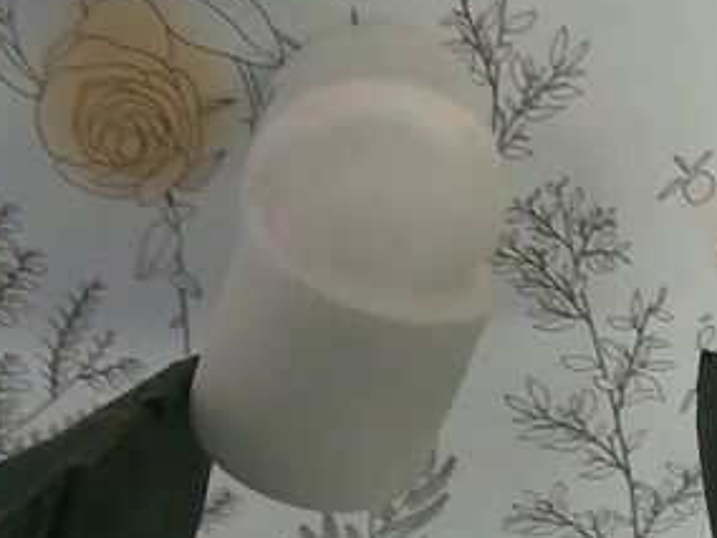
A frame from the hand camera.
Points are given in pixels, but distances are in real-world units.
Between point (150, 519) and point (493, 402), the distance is 83 mm.
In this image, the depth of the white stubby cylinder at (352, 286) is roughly 118 mm.
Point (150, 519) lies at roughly 121 mm from the camera.
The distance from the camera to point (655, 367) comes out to 183 mm.
